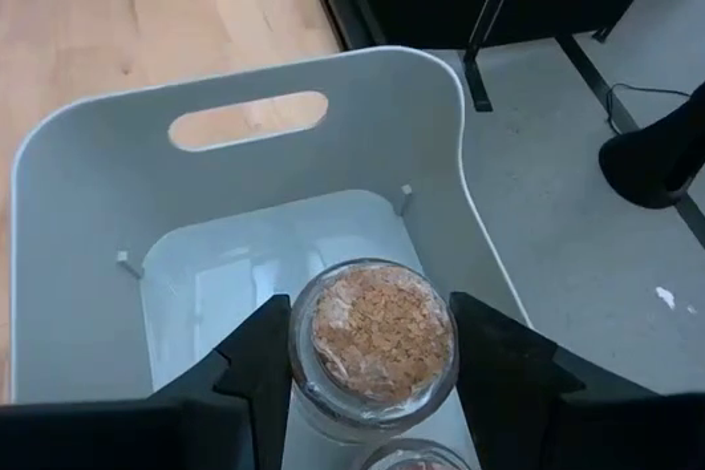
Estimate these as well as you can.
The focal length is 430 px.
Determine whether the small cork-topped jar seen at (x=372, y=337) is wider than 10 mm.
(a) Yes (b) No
a
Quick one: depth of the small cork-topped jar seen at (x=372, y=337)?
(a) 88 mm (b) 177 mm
a
